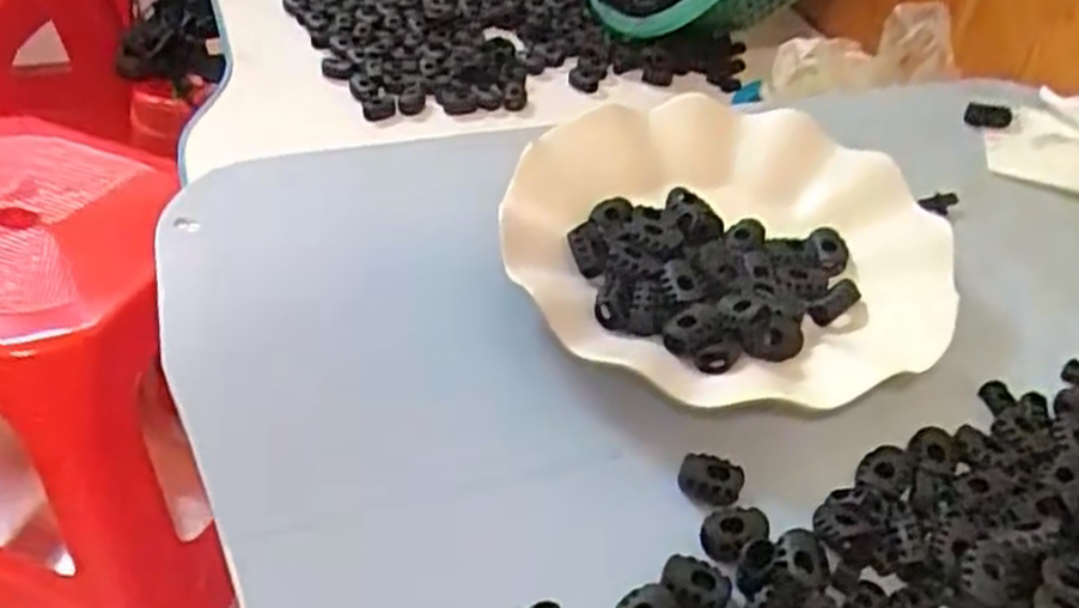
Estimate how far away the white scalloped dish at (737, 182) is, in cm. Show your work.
Edge pixels: (499, 243), (955, 243)
True size ≈ 18.8 cm
Apparent size = 955 - 499 = 456 px
Focal length ≈ 950 px
Depth = focal length * true size / apparent size = 950 * 18.8 / 456 = 39.2 cm
